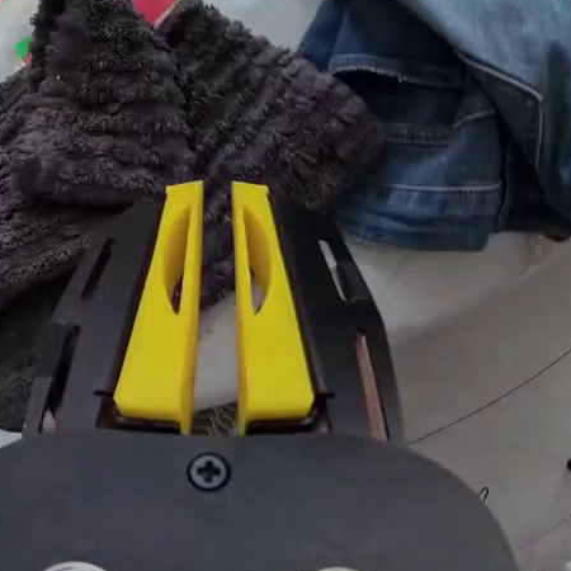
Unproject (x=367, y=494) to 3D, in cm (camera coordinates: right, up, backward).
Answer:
(1.4, -3.4, -5.4)

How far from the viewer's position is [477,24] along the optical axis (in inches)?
7.24

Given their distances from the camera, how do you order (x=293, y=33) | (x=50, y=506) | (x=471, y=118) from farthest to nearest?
(x=293, y=33) → (x=471, y=118) → (x=50, y=506)

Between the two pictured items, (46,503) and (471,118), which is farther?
(471,118)

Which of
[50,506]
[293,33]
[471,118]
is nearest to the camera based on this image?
[50,506]

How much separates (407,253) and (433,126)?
4.18 inches

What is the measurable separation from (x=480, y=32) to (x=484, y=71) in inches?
1.10

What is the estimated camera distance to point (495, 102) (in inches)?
8.11

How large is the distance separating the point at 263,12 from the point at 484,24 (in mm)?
225

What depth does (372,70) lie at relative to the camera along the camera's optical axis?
244mm

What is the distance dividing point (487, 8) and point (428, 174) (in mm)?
129

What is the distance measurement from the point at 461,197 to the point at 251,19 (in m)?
0.265

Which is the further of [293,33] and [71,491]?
[293,33]

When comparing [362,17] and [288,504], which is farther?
[362,17]

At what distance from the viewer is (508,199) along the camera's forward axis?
26.9 centimetres

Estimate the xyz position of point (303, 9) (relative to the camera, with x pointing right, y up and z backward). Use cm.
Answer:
(3.4, 27.5, -29.4)

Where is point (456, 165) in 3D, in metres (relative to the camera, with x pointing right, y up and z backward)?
(0.128, 0.079, -0.240)

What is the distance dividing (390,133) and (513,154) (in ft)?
0.339

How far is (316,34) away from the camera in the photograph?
0.896 ft

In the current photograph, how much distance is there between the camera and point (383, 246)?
304 millimetres

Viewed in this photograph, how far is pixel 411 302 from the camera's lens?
12.41 inches

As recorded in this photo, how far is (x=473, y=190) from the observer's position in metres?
0.244

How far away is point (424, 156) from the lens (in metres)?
0.268
